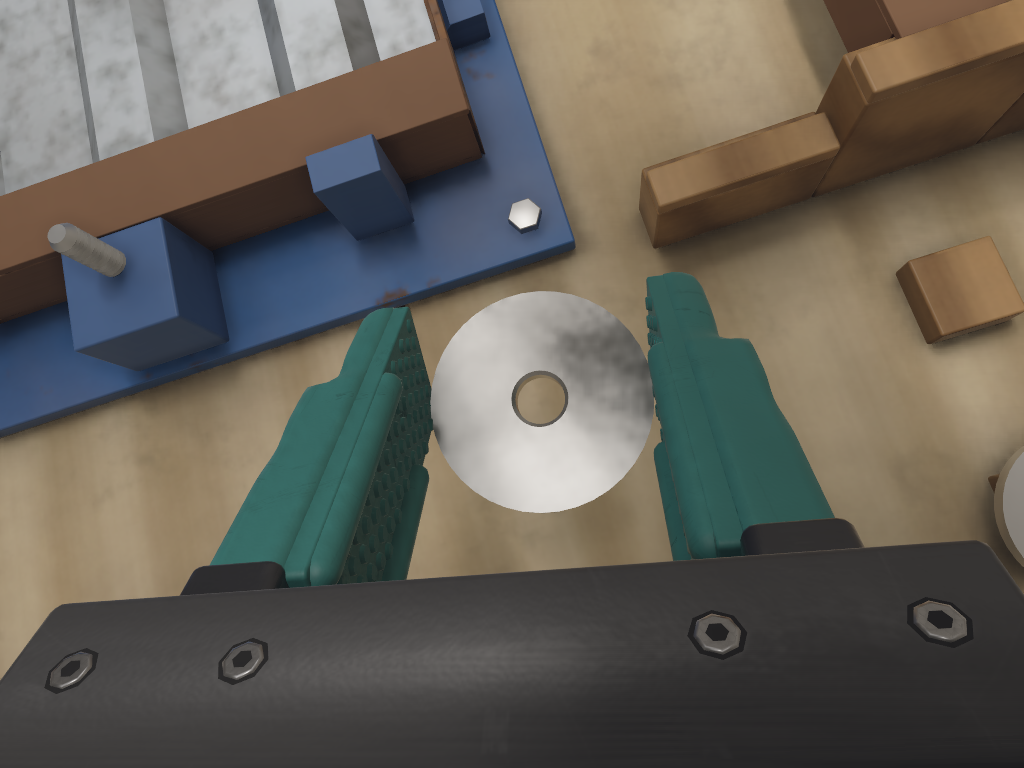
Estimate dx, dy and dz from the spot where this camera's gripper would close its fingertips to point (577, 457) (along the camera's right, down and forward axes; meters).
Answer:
(0.009, 0.024, -0.004)

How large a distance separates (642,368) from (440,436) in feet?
0.155

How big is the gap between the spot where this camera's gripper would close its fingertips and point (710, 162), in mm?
112

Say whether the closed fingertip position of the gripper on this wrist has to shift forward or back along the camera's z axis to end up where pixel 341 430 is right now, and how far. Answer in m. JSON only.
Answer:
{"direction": "back", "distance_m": 0.041}

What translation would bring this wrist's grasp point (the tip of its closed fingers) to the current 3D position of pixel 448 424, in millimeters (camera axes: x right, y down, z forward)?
(-19, 17, 2)

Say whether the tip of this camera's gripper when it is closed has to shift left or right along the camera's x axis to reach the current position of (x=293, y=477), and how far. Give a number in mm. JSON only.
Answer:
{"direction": "left", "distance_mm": 37}

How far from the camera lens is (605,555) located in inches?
9.39

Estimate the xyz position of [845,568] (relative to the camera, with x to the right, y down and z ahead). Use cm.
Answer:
(3.0, 1.7, 6.2)

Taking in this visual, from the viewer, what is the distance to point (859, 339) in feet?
0.790

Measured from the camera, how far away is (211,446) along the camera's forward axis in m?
0.268

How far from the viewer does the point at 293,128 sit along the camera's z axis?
0.243 meters

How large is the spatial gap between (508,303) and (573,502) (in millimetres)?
47

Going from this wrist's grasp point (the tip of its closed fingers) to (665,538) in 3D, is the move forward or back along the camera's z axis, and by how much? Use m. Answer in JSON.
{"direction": "forward", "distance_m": 0.084}

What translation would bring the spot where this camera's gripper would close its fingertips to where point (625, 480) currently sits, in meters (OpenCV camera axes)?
(0.035, 0.042, 0.089)

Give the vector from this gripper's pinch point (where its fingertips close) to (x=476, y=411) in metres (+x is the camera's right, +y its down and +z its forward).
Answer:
(-0.013, 0.014, 0.001)

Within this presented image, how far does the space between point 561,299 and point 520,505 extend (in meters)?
0.047

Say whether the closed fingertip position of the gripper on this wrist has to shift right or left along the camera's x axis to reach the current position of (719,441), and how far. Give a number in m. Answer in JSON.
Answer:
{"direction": "right", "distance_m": 0.023}

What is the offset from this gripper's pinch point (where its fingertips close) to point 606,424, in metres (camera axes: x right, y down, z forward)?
(0.016, 0.017, -0.004)

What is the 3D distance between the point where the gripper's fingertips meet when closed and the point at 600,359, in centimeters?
1.5

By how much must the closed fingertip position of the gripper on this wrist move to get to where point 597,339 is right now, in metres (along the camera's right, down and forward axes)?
(0.014, -0.002, 0.000)
